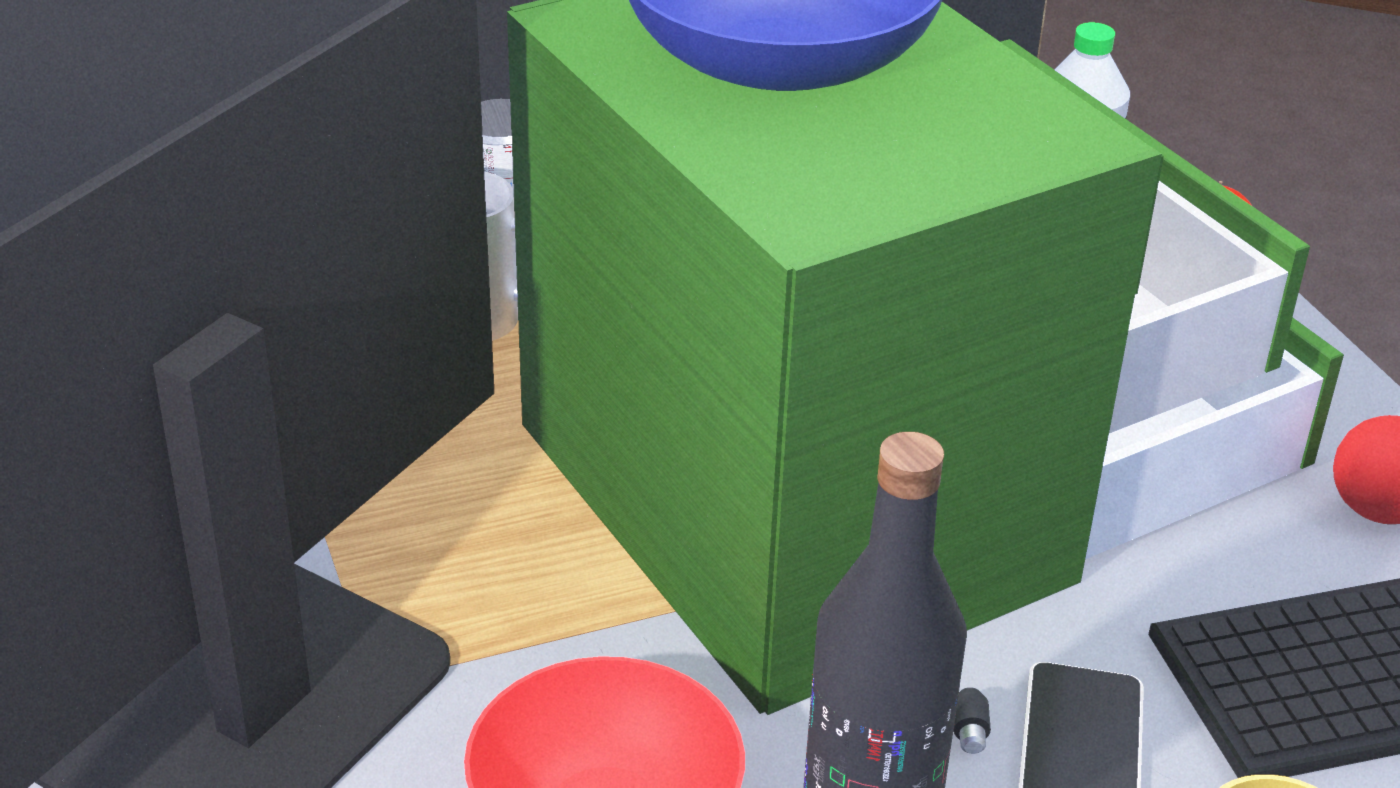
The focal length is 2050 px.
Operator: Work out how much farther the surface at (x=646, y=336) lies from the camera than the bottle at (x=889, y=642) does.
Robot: ~0.216 metres
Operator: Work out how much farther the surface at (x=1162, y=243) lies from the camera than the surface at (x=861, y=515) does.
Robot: ~0.196 metres
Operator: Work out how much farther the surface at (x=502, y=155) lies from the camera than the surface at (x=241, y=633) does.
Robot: ~0.392 metres
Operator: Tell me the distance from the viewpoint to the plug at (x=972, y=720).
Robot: ~1.216 metres
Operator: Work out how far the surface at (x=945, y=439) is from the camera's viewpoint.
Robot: ~1.181 metres
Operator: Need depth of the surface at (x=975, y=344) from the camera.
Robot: ~1.148 metres
